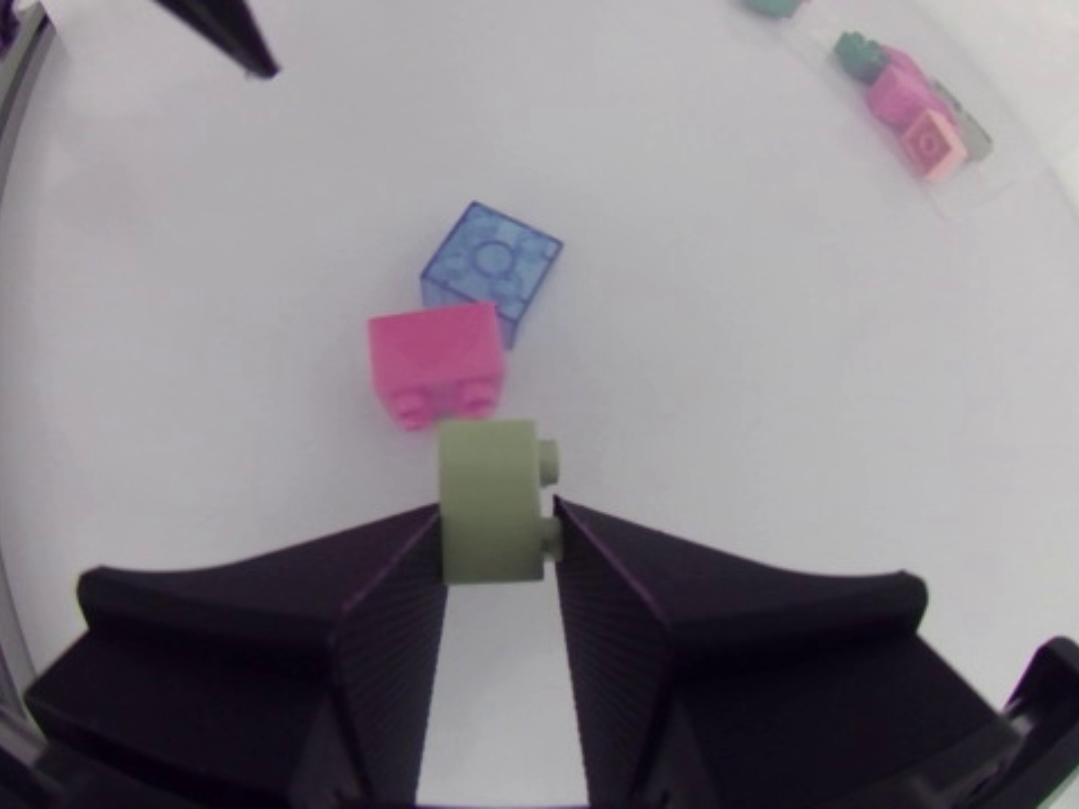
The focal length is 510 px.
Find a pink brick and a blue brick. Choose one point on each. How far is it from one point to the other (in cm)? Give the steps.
Pink brick: pixel (437, 356), depth ≈ 12.1 cm
Blue brick: pixel (497, 255), depth ≈ 14.5 cm
Gap in the image plane ≈ 3.3 cm
Depth gap = 14.5 - 12.1 = 2.4 cm
Straight-line distance = sqrt(gap in the image plane^2 + depth gap^2) = sqrt(3.3^2 + 2.4^2) = 4.1 cm
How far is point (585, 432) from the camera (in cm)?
14.9
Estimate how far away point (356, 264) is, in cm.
16.0
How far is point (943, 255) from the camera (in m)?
0.195
